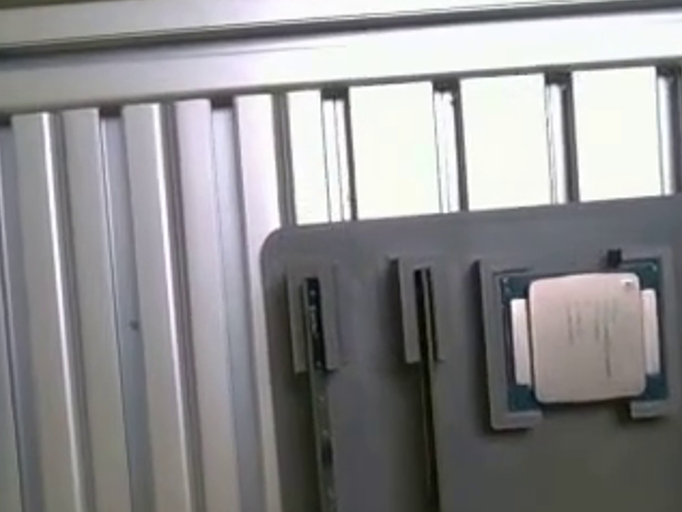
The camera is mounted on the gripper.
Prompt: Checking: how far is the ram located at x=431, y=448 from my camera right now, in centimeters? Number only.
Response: 28.5

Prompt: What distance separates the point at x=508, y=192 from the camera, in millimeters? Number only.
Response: 310

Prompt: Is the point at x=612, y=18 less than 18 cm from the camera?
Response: no

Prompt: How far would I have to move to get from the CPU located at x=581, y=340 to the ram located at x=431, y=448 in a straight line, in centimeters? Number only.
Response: 6.2

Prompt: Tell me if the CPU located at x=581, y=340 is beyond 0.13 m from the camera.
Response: yes

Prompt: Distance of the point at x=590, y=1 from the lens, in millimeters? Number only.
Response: 317

